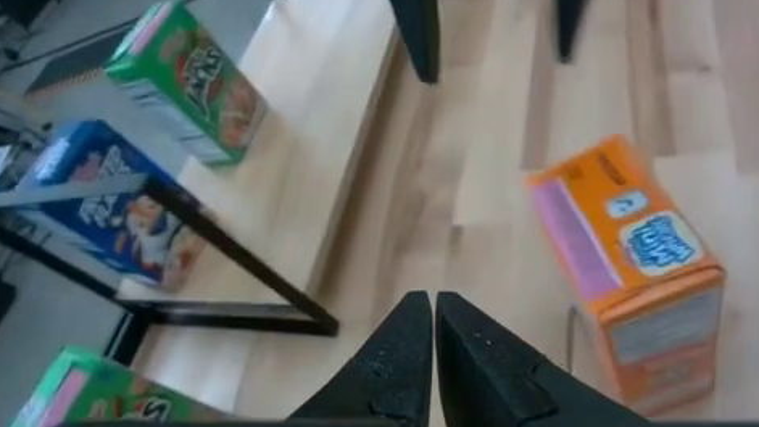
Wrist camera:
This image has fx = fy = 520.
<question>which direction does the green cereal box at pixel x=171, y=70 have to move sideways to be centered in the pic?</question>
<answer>Right</answer>
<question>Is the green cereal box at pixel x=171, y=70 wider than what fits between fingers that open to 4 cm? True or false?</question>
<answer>True</answer>
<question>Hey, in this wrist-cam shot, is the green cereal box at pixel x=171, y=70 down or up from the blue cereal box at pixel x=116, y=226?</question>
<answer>Up</answer>
